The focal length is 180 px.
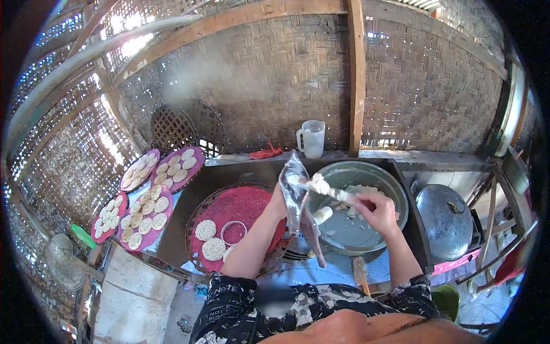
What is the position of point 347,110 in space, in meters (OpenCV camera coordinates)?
(0.342, -0.298, 0.748)

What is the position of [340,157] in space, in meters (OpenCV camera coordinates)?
(0.343, -0.084, 0.886)

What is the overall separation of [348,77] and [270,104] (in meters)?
0.38

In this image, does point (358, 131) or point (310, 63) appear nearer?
point (310, 63)

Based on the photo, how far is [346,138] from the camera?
85.0cm

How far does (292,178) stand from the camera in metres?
0.38

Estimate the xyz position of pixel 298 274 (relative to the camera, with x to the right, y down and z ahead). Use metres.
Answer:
(0.090, 0.386, 0.589)

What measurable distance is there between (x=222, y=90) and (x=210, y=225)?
2.001ft

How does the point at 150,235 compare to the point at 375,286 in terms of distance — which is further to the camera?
the point at 150,235

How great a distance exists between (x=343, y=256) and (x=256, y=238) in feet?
1.40

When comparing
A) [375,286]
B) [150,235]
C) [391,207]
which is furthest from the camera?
[150,235]

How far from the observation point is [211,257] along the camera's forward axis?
1.566 ft

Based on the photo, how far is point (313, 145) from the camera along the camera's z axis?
83.6 cm

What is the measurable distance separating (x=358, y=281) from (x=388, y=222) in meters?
0.36

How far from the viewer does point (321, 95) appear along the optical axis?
71.9cm

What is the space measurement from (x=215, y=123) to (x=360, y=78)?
2.426 feet

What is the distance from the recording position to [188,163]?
2.609 ft

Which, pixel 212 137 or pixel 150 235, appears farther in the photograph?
pixel 212 137

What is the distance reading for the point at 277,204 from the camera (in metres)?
0.39

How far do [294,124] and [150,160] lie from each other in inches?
35.46

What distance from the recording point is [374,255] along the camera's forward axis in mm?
564

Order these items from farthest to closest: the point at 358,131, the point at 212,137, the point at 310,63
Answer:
the point at 212,137, the point at 358,131, the point at 310,63

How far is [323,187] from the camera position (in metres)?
0.36
